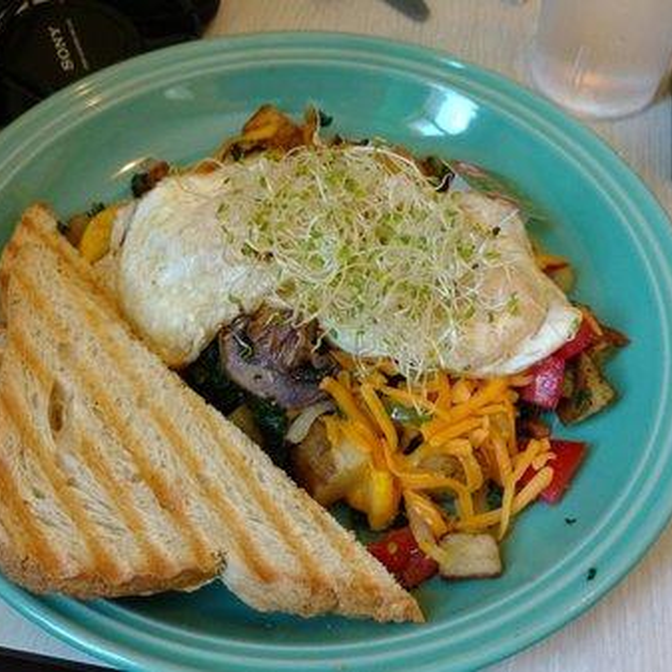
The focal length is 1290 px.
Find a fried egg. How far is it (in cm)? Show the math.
Position in the image: (232, 286)
Opposite edges: (120, 258), (579, 314)
Size in the image = √((579 − 120)² + (314 − 258)²) = 462 px
Actual size ≈ 16.0 cm
Distance from the camera = focal length × actual size / size in the image = 1290 × 16.0 / 462 = 44.7 cm
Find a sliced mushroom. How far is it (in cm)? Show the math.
Position in the image: (274, 359)
Opposite edges: (226, 328), (324, 393)
Size in the image = √((324 − 226)² + (393 − 328)²) = 118 px
Actual size ≈ 4.1 cm
Distance from the camera = focal length × actual size / size in the image = 1290 × 4.1 / 118 = 44.8 cm
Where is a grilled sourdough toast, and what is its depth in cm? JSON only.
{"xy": [138, 465], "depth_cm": 41.3}
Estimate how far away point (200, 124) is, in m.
0.514
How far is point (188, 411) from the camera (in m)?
0.426
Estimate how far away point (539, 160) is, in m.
0.494
